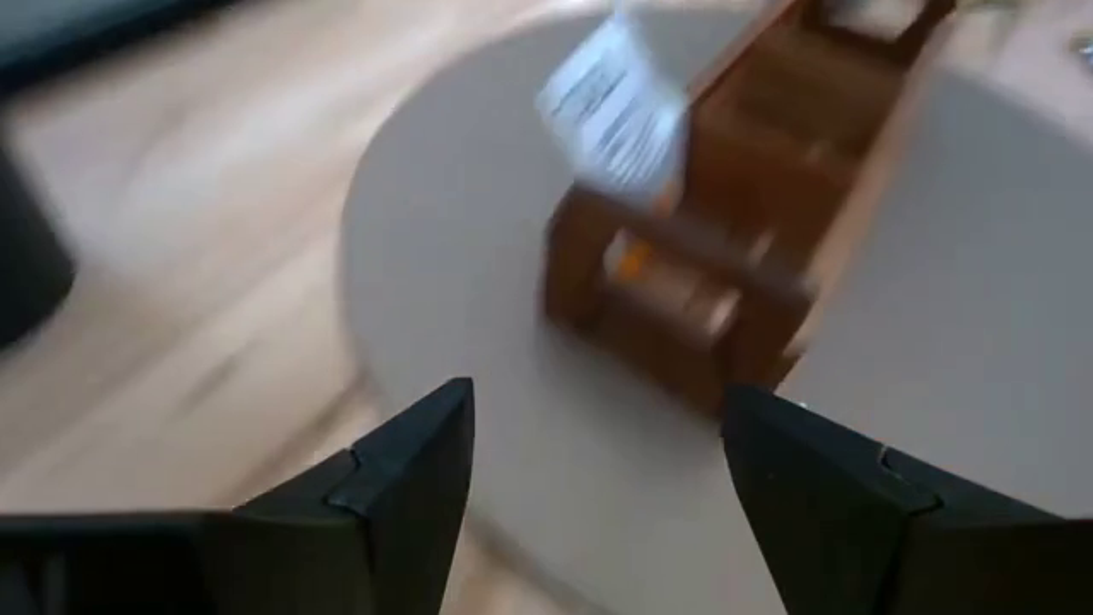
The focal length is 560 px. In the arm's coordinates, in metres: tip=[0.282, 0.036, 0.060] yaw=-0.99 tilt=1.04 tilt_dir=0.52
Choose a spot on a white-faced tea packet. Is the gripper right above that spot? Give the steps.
White-faced tea packet: at (612, 108)
Spot straight below the gripper: (565, 522)
Error right in the picture ≈ 0.007 m
Error up in the picture ≈ 0.092 m
Picture right, in the arm's axes = (cos(yaw), sin(yaw)) = (cos(-0.99), sin(-0.99)) = (0.549, -0.836)
Picture up, in the arm's axes = (-sin(yaw), cos(yaw)) = (0.836, 0.549)
Move = error right * picture right + error up * picture up = 0.007 * (0.549, -0.836) + 0.092 * (0.836, 0.549) = (0.081, 0.045) m
Target = tip + move = (0.282, 0.036) + (0.081, 0.045) = (0.363, 0.081) m
Length of the move = sqrt(0.081^2 + 0.045^2) = 0.093 m
Lined up (within 0.02 m)? 0.093 >= 0.02, so no
